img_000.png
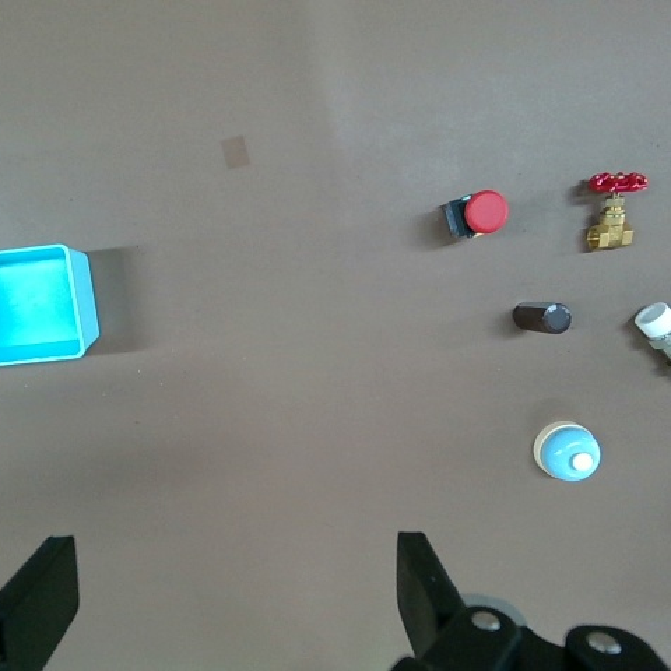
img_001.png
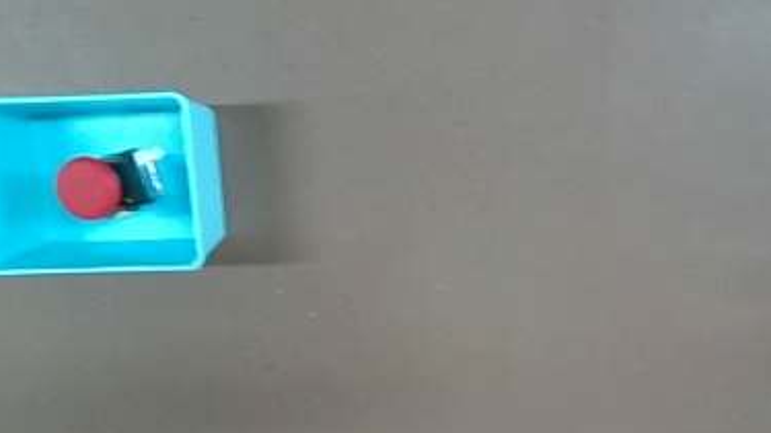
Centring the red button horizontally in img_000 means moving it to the left.
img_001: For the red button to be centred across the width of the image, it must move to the right.
